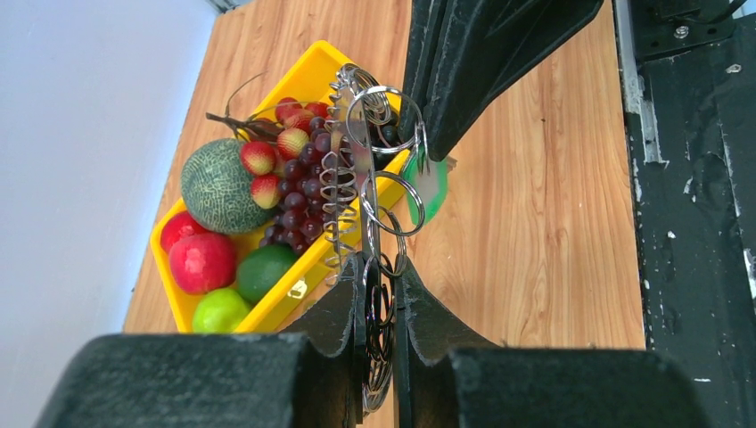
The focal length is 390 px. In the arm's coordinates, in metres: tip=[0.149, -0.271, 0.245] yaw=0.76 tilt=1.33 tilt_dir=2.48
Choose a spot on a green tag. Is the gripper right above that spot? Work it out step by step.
Green tag: at (429, 183)
Going straight down, the gripper lands at: (518, 329)
Gap right in the image ≈ 0.026 m (measured in the arm's xy plane; from this camera angle, the point appears left of the landing spot)
Gap up in the image ≈ 0.023 m
Image right, in the arm's axes = (cos(yaw), sin(yaw)) = (cos(0.76), sin(0.76)) = (0.725, 0.689)
Image up, in the arm's axes = (-sin(yaw), cos(yaw)) = (-0.689, 0.725)
Move = gap right × image right + gap up × image up = 0.026 × (0.725, 0.689) + 0.023 × (-0.689, 0.725) = (0.003, 0.035) m
Goal = tip + move = (0.149, -0.271) + (0.003, 0.035) = (0.152, -0.236) m
Distance to move = √(0.003² + 0.035²) = 0.035 m
Lined up (within 0.02 m)? 0.035 ≥ 0.02, so no
